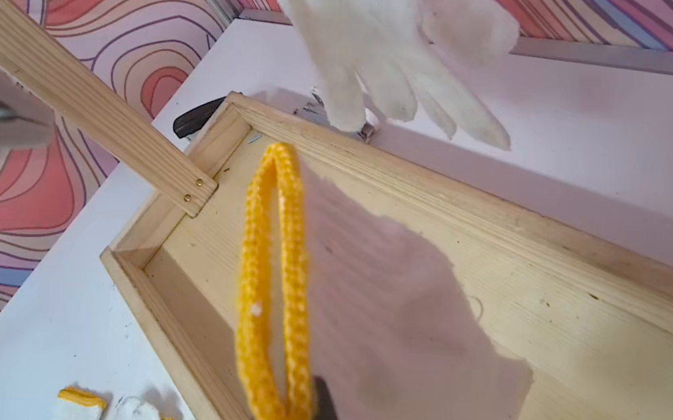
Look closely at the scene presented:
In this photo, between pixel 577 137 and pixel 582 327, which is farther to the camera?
pixel 577 137

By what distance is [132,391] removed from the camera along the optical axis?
0.46m

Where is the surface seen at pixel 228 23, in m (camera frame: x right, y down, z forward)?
(-0.205, -0.326, 0.796)

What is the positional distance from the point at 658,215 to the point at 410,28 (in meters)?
0.21

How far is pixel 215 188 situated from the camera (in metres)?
0.53

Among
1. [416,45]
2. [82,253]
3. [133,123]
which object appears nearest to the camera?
[416,45]

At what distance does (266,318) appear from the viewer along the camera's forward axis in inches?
3.56

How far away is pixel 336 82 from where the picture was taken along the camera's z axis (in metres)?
0.27

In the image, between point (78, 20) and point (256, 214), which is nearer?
point (256, 214)

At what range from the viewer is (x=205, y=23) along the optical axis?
2.559 feet

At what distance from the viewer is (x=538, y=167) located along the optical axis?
14.59 inches

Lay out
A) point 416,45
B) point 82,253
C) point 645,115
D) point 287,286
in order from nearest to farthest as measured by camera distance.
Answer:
1. point 287,286
2. point 416,45
3. point 645,115
4. point 82,253

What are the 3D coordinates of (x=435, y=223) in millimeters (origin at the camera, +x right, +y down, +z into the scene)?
(78, 8, 380)

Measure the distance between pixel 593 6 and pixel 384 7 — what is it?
0.845 feet

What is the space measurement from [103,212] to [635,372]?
637 mm

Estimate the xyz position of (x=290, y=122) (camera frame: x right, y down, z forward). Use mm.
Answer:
(-50, -87, 464)

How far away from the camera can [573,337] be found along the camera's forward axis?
11.90 inches

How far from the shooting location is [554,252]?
0.29 meters

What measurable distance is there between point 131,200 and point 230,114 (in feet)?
0.71

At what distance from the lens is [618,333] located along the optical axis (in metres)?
0.29

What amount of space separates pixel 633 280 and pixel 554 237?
0.04 m

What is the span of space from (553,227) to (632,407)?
0.10 meters

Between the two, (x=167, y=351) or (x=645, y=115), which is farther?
(x=167, y=351)
